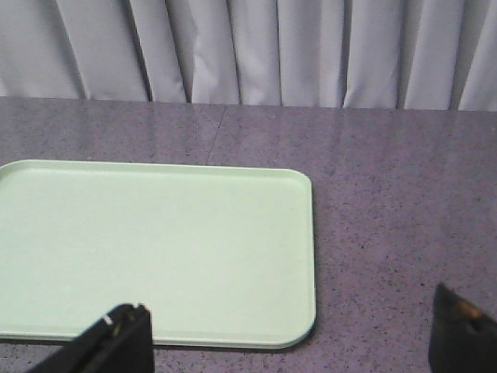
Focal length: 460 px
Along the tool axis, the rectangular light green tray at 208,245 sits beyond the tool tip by 31 cm.
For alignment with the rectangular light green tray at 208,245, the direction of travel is left.
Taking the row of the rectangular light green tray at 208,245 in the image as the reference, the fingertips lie below it.
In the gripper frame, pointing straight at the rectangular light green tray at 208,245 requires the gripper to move down.
